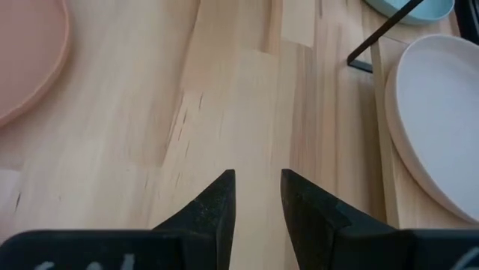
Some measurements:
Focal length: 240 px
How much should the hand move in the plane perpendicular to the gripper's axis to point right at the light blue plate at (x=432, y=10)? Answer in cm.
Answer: Right 27 centimeters, then up 10 centimeters
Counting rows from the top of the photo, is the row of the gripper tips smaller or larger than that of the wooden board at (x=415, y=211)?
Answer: Smaller
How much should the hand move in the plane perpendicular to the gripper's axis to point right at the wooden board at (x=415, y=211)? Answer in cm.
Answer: Right 13 centimeters, then down 7 centimeters
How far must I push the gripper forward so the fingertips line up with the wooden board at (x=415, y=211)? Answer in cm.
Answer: 7 centimeters
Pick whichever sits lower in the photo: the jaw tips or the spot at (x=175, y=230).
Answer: The spot at (x=175, y=230)
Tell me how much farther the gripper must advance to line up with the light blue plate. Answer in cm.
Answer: 30 centimeters
